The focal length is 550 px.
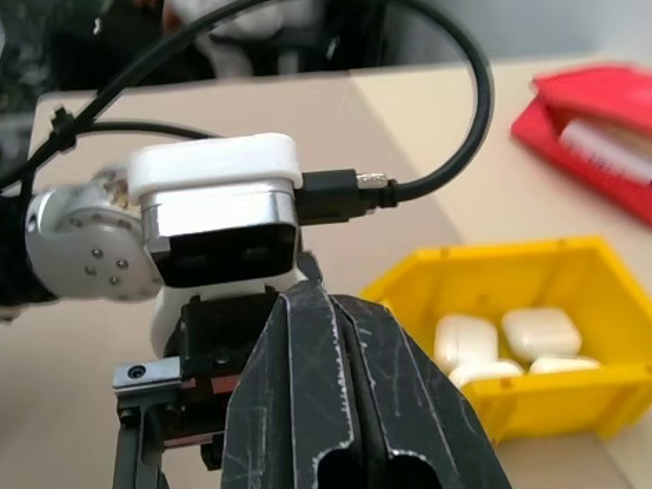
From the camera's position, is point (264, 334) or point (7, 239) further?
point (7, 239)

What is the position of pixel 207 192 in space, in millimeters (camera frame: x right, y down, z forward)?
(-34, -15, 155)

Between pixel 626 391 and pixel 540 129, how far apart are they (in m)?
0.409

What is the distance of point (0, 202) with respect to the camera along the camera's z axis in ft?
0.865

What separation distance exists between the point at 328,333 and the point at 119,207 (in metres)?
0.195

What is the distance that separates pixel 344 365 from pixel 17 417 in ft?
1.147

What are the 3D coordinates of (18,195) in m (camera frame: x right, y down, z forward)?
(-0.156, -0.025, 0.266)

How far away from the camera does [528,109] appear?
70.1cm

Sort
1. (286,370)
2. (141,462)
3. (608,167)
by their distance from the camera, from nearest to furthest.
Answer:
(286,370) < (141,462) < (608,167)

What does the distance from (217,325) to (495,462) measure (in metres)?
0.124

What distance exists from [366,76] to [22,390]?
62.8 centimetres

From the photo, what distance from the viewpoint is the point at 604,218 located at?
0.597 m

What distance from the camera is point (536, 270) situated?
0.415 meters

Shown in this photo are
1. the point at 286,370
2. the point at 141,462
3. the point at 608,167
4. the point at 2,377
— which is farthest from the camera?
the point at 608,167

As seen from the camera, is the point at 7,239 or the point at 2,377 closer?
the point at 7,239

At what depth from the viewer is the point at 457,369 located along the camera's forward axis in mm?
369

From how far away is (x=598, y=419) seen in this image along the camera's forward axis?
358 millimetres

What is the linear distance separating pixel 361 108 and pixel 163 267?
59.8cm

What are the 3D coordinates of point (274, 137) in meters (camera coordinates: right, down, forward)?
(-0.016, -0.032, 0.163)

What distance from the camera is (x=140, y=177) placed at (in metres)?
0.152

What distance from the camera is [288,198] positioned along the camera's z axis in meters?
0.160

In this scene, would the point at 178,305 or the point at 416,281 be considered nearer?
the point at 178,305

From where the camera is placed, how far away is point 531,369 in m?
0.384
